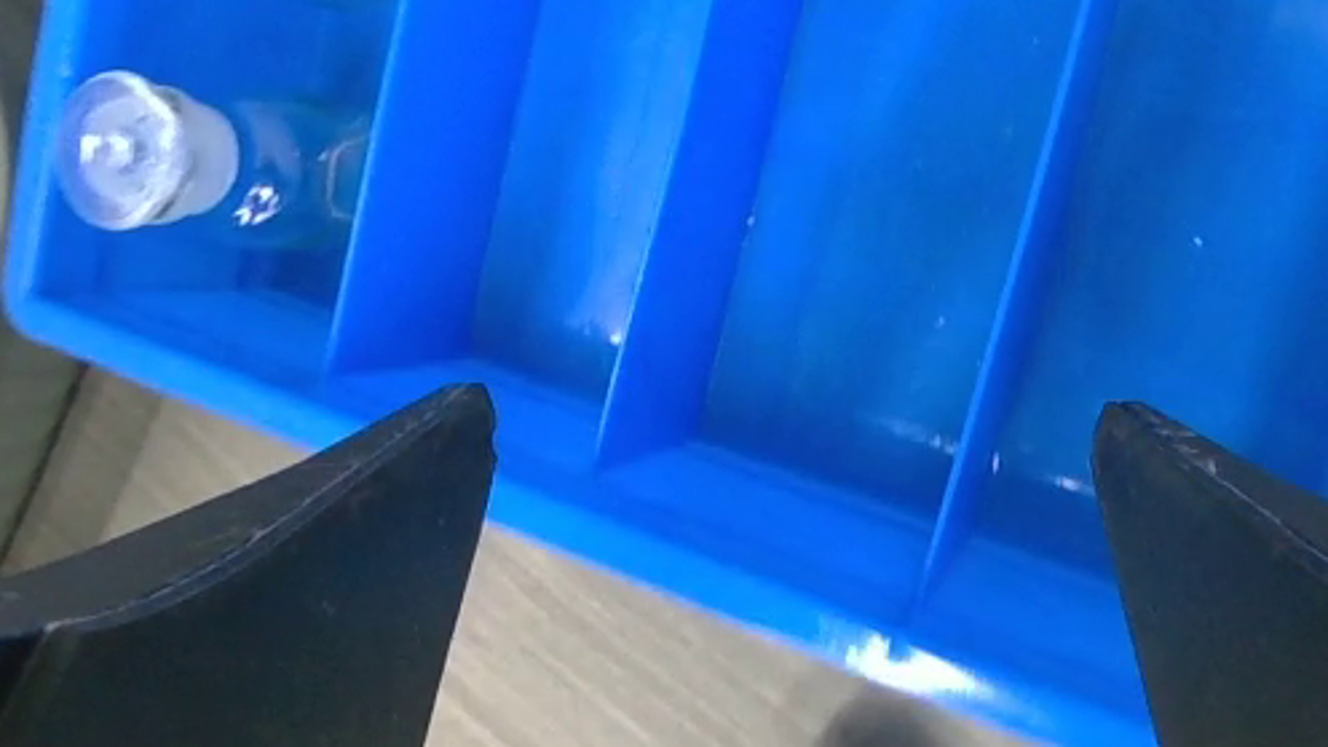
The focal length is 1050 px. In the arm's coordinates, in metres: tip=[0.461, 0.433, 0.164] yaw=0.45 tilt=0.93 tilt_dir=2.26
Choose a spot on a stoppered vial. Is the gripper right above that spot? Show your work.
Stoppered vial: pixel (151, 153)
Spot straight below the gripper: (958, 369)
Error right in the image ≈ -0.175 m
Error up in the image ≈ 0.052 m
Image right, in the arm's axes = (cos(yaw), sin(yaw)) = (cos(0.45), sin(0.45)) = (0.900, 0.435)
Image up, in the arm's axes = (-sin(yaw), cos(yaw)) = (-0.435, 0.900)
Move = error right × image right + error up × image up = -0.175 × (0.900, 0.435) + 0.052 × (-0.435, 0.900) = (-0.180, -0.029) m
New position = tip + move = (0.461, 0.433) + (-0.180, -0.029) = (0.281, 0.404) m
Distance to move = √((-0.180)² + (-0.029)²) = 0.182 m
Lined up (within 0.02 m)? 0.182 ≥ 0.02, so no
